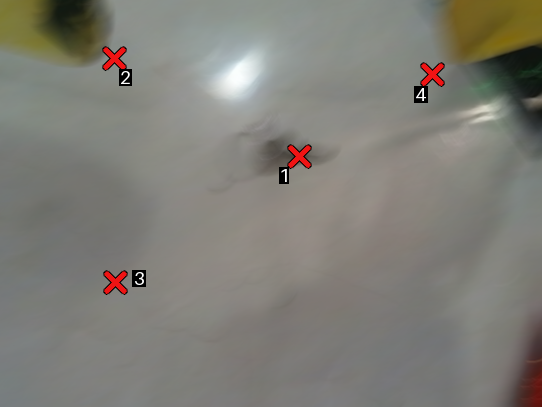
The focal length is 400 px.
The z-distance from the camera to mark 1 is 0.191 m.
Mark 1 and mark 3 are 0.098 m apart.
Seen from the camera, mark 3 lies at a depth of 0.151 m.
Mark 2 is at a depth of 0.153 m.
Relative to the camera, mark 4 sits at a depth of 0.241 m.
